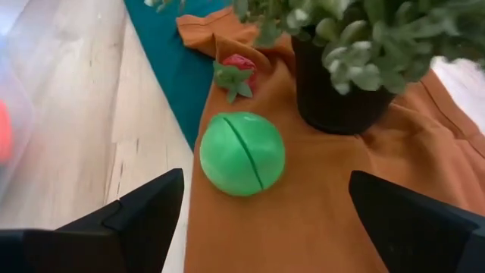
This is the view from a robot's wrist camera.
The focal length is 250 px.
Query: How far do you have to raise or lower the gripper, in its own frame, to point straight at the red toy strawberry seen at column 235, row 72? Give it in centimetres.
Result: up 3.7
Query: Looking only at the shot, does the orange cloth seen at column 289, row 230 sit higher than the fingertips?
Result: No
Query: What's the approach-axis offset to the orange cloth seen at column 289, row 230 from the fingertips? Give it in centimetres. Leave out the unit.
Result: 2.1
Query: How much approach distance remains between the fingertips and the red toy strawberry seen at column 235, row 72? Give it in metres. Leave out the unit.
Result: 0.107
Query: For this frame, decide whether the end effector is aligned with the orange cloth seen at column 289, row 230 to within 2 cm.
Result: No
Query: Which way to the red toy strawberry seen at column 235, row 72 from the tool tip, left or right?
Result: left
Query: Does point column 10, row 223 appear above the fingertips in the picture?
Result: No
